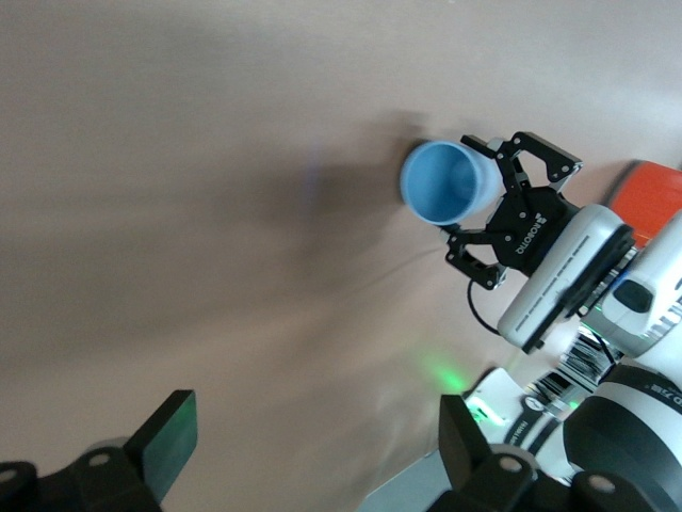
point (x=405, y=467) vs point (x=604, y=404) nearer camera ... point (x=604, y=404)
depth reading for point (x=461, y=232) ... 41.0 cm
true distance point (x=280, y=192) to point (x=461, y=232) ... 18.4 cm
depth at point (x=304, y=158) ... 34.4 cm
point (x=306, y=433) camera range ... 57.1 cm
